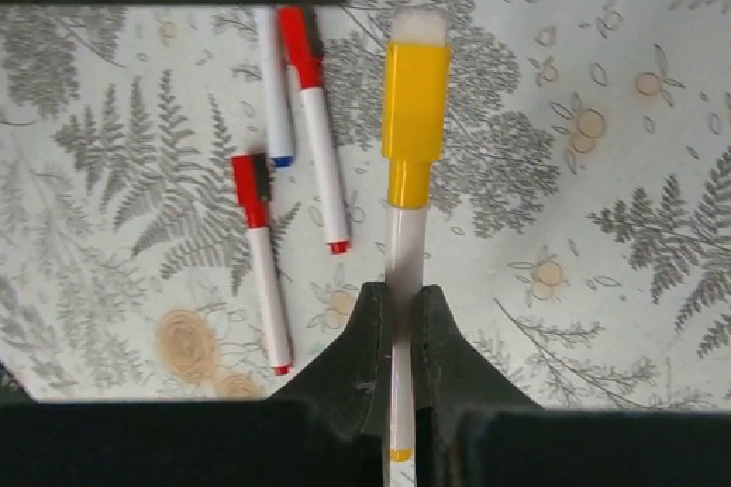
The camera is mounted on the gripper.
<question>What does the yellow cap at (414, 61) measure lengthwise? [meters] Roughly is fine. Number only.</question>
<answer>0.03</answer>
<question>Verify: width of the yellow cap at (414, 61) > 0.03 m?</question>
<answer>no</answer>
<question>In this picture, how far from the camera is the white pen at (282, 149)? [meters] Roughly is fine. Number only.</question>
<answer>0.27</answer>
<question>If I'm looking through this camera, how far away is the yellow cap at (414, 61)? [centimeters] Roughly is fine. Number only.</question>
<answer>12</answer>
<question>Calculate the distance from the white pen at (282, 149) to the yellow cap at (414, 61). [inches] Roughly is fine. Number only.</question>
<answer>6</answer>
